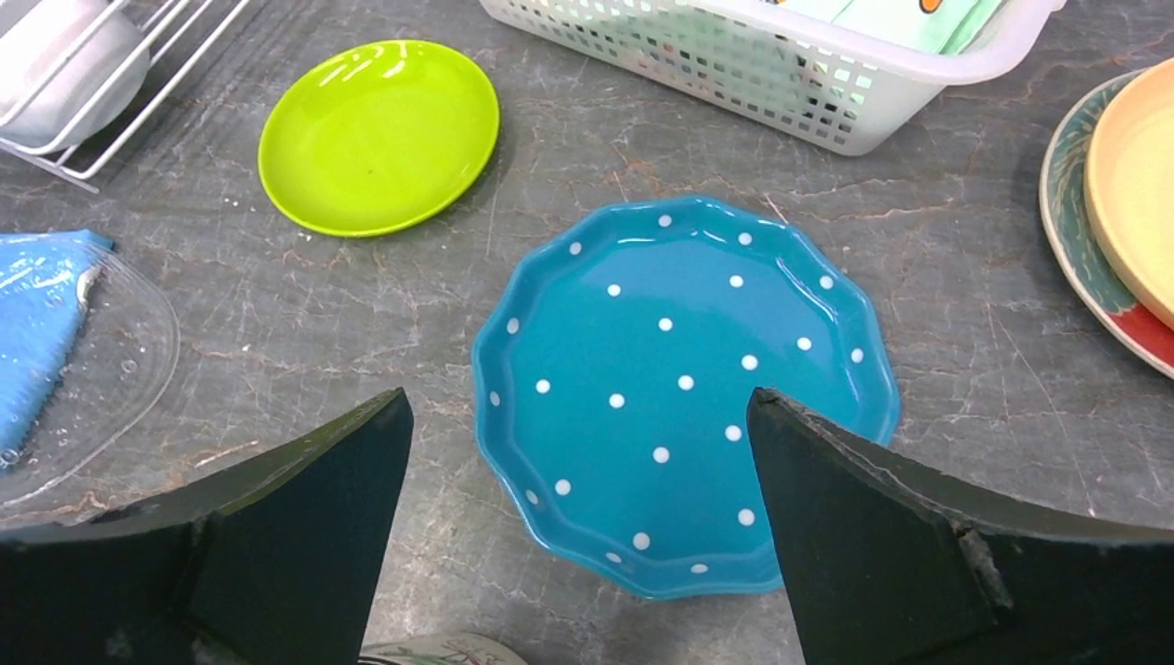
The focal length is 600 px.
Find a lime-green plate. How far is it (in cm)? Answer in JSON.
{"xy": [381, 128], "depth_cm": 38.2}
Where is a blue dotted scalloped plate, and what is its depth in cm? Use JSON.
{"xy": [683, 304], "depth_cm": 31.0}
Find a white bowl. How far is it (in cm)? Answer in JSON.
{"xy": [42, 33], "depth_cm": 34.1}
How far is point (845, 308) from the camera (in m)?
0.292
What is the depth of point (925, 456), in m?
0.280
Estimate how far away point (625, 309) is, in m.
0.311
